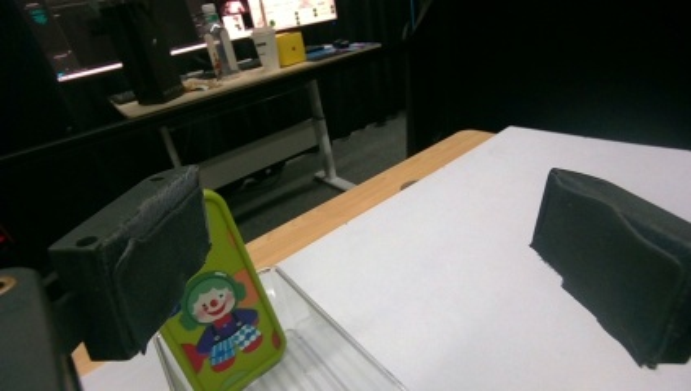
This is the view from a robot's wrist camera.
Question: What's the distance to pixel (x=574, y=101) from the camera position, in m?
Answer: Roughly 1.027 m.

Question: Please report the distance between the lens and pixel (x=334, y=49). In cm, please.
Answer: Roughly 152.5 cm.

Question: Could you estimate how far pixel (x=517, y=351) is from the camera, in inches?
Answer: Roughly 10.6 in.

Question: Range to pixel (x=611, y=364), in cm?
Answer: Roughly 24.9 cm.

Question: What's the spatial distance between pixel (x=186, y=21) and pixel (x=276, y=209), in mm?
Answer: Roughly 954 mm.

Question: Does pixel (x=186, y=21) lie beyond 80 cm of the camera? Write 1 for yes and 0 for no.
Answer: 1

